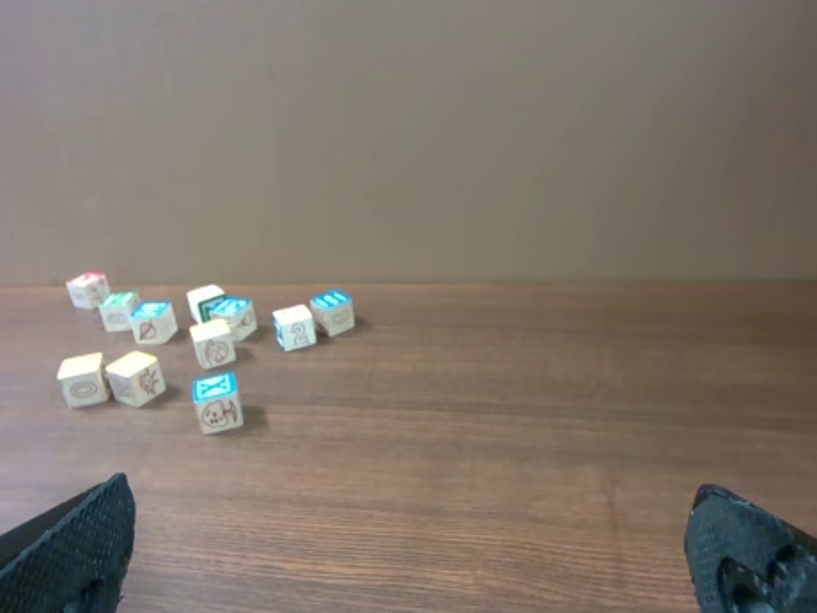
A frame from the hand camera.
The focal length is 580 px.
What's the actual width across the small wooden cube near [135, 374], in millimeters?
about 38 millimeters
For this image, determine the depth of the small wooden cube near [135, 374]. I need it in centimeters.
about 44.7 centimeters
